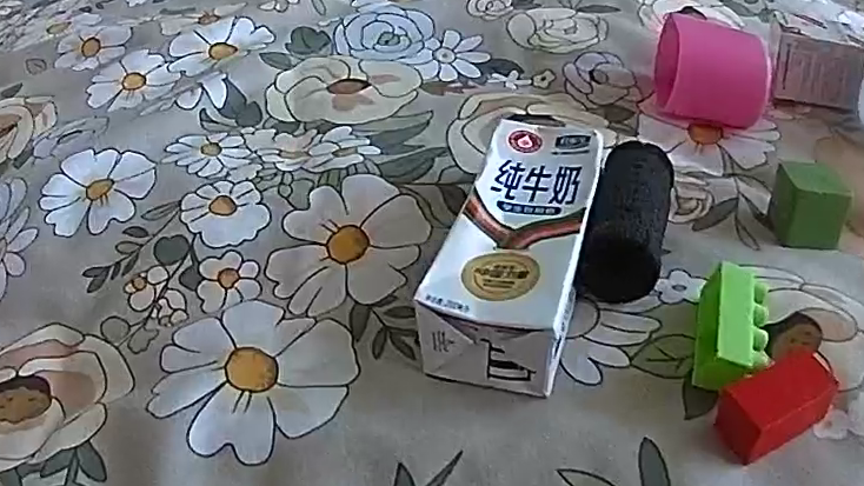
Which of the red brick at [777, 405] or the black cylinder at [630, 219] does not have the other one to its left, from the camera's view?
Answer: the black cylinder
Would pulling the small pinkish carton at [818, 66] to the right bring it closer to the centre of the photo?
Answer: no
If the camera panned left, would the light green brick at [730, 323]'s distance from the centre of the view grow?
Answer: yes
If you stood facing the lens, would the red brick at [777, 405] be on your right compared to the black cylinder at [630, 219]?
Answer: no
